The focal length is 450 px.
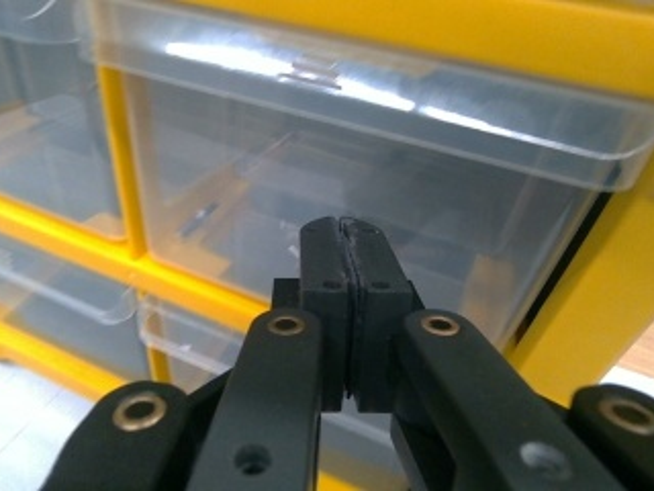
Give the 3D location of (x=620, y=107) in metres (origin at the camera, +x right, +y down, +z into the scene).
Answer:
(0.048, -0.023, 0.076)

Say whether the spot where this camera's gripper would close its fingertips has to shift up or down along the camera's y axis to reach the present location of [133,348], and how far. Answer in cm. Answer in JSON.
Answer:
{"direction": "down", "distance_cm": 3.9}

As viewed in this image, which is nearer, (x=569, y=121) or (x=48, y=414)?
(x=569, y=121)

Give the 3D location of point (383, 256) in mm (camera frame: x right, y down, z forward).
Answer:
(12, 2, 94)

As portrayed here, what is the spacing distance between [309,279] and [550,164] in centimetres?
4.9

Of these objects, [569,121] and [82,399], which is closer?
[569,121]

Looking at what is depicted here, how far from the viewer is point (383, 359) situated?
0.084 meters

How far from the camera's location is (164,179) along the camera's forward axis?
0.416 ft

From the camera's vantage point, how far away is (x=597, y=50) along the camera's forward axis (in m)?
0.071

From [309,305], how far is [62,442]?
202 mm

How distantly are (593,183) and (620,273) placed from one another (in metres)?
0.020

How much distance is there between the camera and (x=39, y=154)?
0.139m

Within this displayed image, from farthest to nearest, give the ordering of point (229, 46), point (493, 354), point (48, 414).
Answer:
point (48, 414), point (229, 46), point (493, 354)

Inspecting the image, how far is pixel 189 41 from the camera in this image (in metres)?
0.095

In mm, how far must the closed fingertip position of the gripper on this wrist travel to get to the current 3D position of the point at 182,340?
67

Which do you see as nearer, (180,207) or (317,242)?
(317,242)

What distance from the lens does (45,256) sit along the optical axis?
0.157 meters

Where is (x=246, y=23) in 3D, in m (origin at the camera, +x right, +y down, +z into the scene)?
(-0.017, -0.046, 0.090)

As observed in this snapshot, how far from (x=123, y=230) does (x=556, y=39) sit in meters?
0.128

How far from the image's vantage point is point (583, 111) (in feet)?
0.256

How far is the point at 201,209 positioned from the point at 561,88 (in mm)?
95

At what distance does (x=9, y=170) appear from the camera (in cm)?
14.8

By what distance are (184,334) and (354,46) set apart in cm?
10.6

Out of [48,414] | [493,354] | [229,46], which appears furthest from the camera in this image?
[48,414]

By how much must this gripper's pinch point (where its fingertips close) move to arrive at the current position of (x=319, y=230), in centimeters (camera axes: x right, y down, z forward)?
(-0.4, -1.0, 0.1)

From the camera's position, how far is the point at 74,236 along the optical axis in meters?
0.148

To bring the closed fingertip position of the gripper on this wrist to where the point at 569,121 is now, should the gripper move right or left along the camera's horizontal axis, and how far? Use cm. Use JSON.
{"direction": "right", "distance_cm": 4.0}
